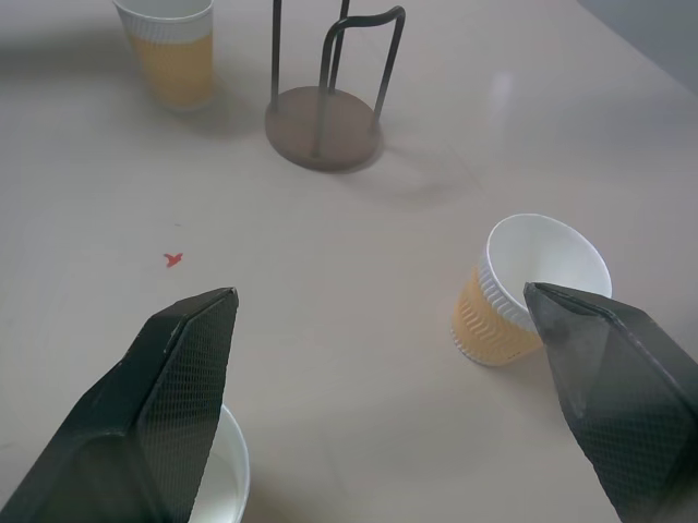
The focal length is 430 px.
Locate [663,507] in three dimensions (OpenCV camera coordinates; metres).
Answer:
(0.048, 0.037, 0.064)

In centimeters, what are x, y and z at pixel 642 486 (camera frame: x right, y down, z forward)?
(4.7, 3.5, 6.6)

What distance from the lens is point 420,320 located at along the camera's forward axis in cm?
30.4

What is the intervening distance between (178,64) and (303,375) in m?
0.254

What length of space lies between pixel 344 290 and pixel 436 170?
0.522 ft

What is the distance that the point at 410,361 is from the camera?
0.286 meters

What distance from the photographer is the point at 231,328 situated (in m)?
0.098

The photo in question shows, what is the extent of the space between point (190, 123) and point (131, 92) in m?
0.065

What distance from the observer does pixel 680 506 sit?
0.205ft

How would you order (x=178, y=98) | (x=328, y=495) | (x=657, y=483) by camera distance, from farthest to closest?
(x=178, y=98)
(x=328, y=495)
(x=657, y=483)

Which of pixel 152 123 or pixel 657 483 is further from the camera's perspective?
pixel 152 123

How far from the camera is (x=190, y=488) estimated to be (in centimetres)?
7.2

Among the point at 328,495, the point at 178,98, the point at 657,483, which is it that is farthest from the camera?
the point at 178,98

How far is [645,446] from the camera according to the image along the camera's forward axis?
65 millimetres

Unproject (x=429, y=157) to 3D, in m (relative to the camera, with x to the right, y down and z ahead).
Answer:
(0.080, -0.097, 0.401)

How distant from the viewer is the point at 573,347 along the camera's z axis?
8.3cm

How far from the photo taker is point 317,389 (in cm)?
26.4

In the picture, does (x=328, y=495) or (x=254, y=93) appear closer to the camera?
(x=328, y=495)

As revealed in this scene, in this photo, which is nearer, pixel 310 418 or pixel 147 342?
pixel 147 342

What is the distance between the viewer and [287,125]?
1.255 feet

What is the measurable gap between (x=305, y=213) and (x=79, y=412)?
0.286m

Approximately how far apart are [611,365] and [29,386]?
280 mm

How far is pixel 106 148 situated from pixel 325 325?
0.226m
